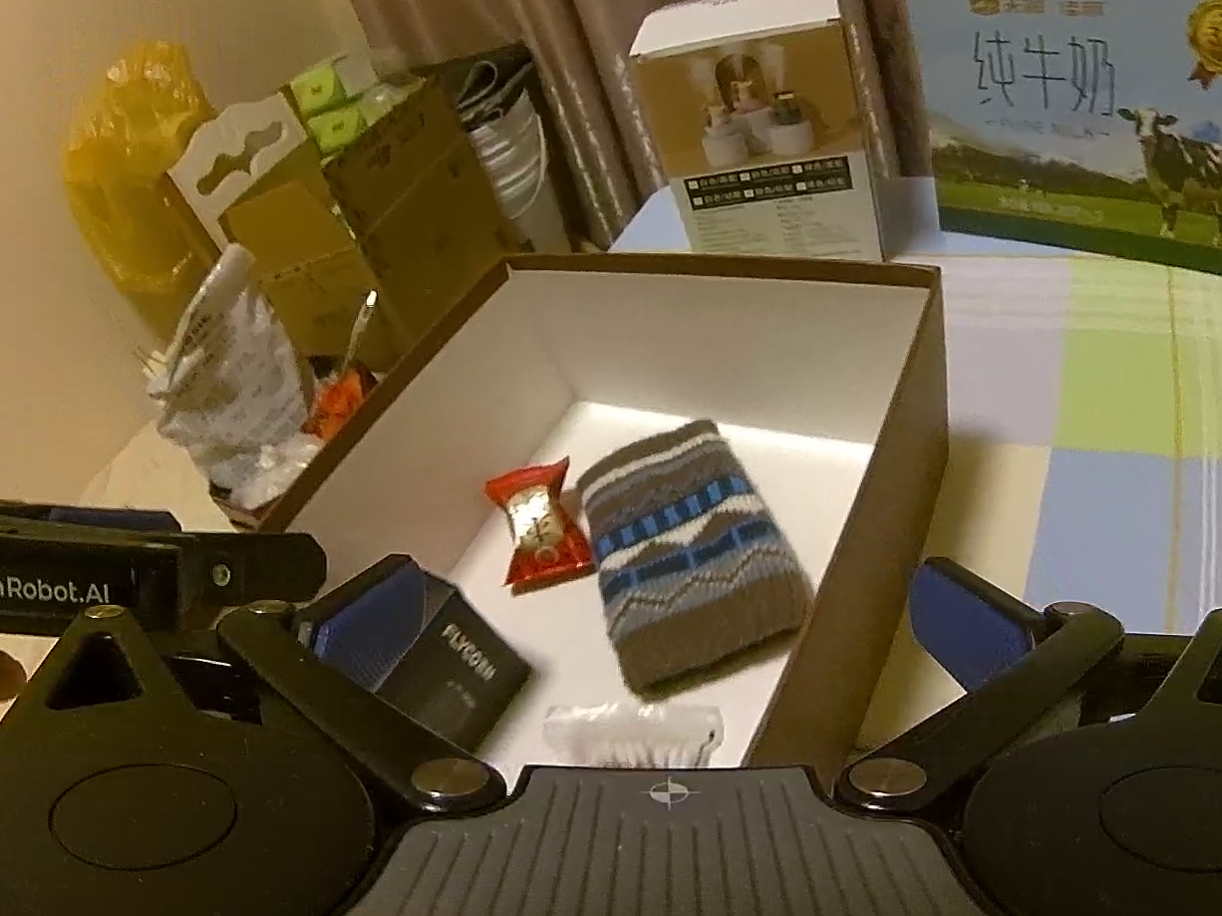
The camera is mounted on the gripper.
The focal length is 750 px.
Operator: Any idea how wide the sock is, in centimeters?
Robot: 8.5 cm
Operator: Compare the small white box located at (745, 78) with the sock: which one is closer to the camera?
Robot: the sock
